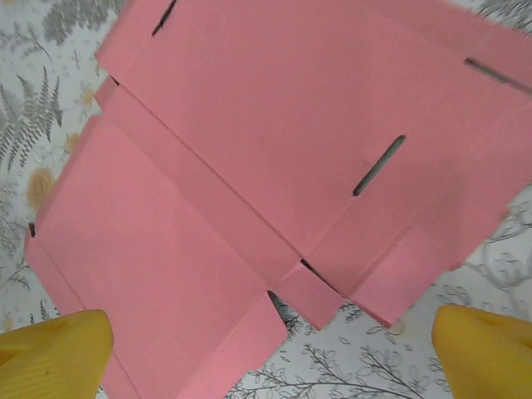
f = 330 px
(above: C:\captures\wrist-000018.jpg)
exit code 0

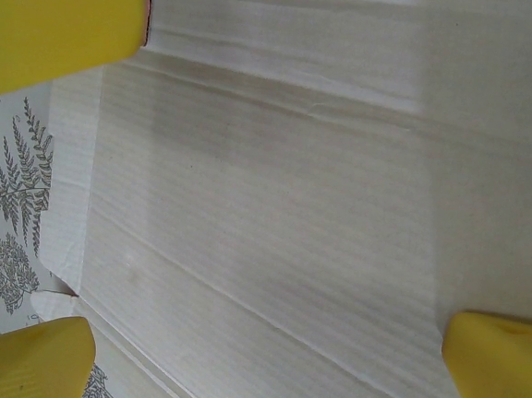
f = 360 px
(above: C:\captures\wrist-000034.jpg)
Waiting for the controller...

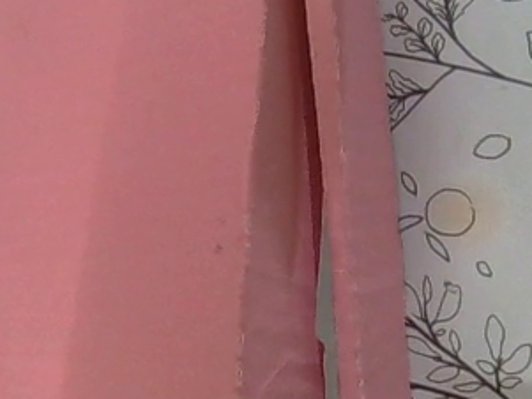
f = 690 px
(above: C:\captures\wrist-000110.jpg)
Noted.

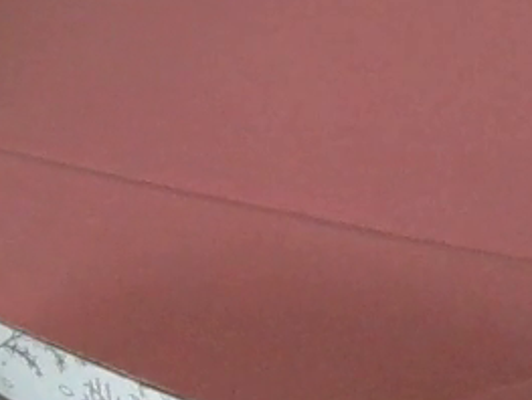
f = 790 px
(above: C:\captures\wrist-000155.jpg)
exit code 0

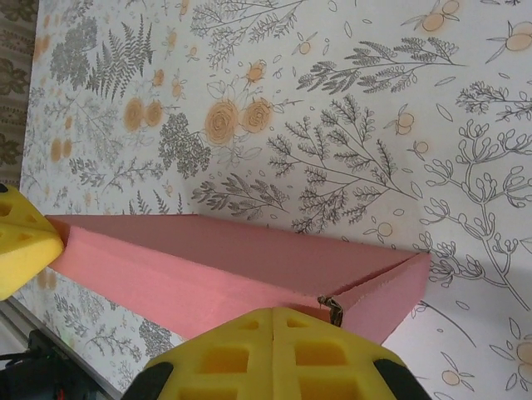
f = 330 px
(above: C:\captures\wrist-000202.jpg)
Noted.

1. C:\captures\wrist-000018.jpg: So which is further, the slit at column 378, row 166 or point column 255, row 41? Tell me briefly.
Point column 255, row 41 is farther.
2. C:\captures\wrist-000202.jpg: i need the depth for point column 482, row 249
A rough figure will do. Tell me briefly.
Estimated at 175 millimetres.
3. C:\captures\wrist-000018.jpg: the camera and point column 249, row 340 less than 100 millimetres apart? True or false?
False.
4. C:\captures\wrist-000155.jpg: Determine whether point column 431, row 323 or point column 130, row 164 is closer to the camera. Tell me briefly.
Closer: point column 431, row 323
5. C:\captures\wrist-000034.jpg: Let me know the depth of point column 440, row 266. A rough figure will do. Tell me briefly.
Approximately 93 millimetres.
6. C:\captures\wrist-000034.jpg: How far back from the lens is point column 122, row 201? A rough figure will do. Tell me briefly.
That's 162 millimetres.
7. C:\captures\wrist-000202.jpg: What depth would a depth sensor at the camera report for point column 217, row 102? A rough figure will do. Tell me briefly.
Estimated at 301 millimetres.
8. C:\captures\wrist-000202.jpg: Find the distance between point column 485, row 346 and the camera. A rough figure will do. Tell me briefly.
About 172 millimetres.
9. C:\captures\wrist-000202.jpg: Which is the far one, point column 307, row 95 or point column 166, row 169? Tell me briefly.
Farther: point column 166, row 169
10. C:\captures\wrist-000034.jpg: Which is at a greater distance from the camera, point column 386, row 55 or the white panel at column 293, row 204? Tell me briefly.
Farther: the white panel at column 293, row 204
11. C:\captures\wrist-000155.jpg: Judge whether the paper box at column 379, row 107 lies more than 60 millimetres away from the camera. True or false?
True.
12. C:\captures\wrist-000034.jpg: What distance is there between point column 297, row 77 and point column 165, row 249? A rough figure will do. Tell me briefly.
Just about 88 millimetres.
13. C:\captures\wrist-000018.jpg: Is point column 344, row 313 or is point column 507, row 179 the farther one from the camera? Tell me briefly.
Point column 344, row 313 is deeper.
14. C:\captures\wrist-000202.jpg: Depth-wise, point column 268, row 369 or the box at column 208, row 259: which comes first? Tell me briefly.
I'd say point column 268, row 369.
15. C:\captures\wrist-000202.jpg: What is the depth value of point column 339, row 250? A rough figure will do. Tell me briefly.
I'd say 178 millimetres.
